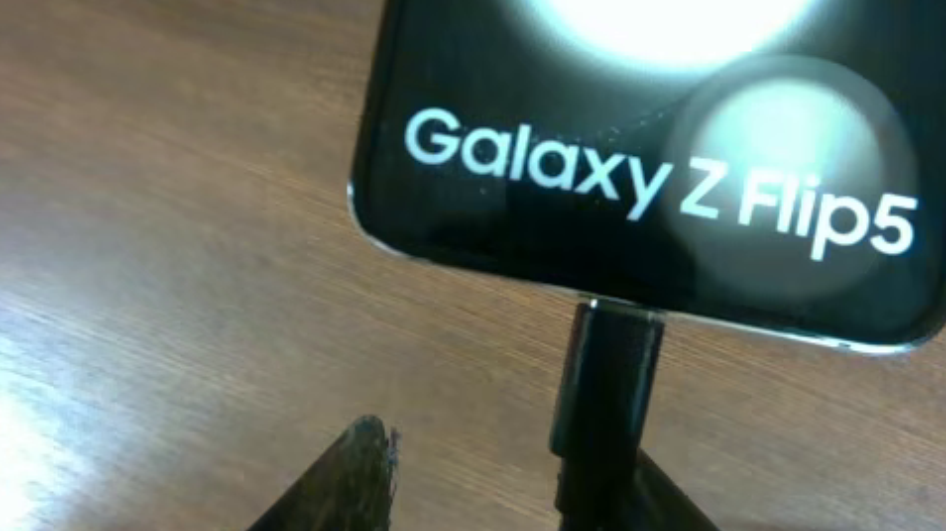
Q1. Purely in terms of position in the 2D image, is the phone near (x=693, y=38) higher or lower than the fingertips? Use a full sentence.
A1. The phone near (x=693, y=38) is higher in the 2D image.

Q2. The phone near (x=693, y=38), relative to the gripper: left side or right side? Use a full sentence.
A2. To line up with the phone, the gripper must shift right.

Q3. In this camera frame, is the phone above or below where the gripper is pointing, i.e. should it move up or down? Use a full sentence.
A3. To point straight at the phone, the robot's hand shifts in its camera picture up.

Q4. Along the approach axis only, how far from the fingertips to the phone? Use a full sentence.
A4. Depth-wise, along the approach, the phone lies in front of the fingers by 0.7 cm.

